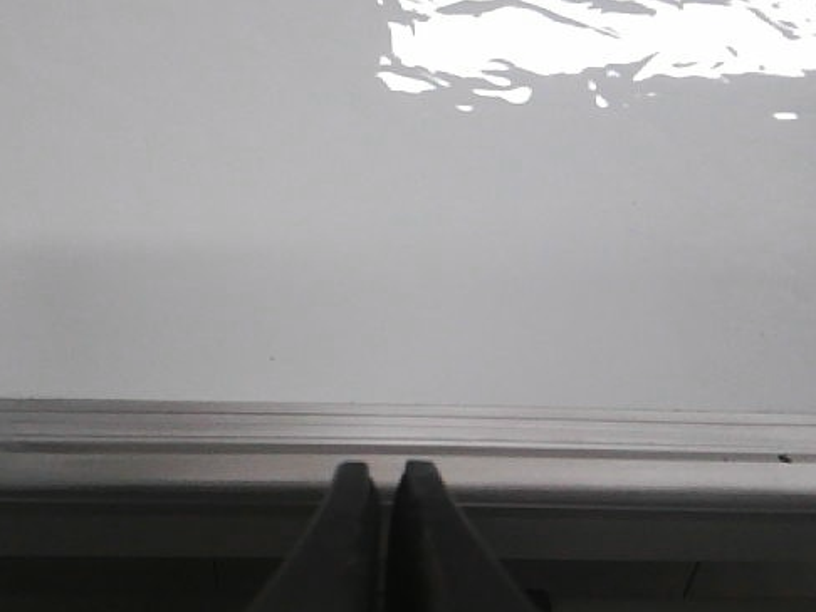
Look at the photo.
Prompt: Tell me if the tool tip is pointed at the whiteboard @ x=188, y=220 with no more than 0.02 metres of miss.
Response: No.

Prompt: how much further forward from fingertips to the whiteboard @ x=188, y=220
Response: 0.085 metres.

